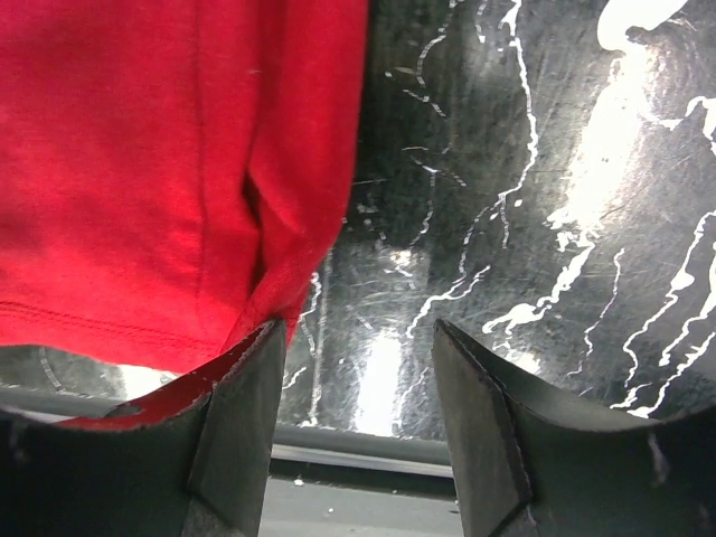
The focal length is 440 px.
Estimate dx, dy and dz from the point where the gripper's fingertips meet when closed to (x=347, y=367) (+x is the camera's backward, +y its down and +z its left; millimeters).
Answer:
(-39, 21, 5)

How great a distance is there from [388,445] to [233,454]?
0.14m

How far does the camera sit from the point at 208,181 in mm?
136

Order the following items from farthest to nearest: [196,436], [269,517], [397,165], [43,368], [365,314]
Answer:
[269,517]
[43,368]
[365,314]
[397,165]
[196,436]

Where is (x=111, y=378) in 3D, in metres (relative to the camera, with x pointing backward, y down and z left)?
(-0.201, 0.049, 0.116)

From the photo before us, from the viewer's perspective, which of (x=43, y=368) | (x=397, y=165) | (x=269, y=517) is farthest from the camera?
(x=269, y=517)

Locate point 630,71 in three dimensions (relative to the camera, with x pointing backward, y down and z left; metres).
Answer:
(-0.123, -0.058, -0.076)

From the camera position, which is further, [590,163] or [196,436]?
[590,163]

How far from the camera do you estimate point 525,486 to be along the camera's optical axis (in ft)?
0.22

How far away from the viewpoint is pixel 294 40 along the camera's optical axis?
0.12 m

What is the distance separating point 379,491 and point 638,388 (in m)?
0.14

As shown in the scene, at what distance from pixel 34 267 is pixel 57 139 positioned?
0.05m

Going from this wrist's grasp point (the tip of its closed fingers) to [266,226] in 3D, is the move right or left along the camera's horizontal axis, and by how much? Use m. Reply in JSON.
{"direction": "left", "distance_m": 0.029}

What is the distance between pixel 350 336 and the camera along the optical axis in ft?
0.59

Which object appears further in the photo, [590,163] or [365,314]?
[365,314]

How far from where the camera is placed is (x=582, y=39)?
0.12m

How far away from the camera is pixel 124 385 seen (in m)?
0.20

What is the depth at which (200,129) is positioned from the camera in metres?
0.13

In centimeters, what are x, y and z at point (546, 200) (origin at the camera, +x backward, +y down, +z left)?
(-14.4, -2.4, -6.1)

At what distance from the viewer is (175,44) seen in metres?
0.12

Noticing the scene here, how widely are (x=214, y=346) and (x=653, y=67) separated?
17.2cm

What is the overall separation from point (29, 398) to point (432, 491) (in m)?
0.21

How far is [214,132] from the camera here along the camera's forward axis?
127 mm

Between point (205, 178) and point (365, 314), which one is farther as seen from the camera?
point (365, 314)

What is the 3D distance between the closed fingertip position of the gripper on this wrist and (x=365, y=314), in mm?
24

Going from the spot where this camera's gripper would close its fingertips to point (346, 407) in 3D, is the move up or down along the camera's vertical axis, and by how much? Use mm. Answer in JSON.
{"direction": "down", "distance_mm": 42}

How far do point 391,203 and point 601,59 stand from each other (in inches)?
2.88
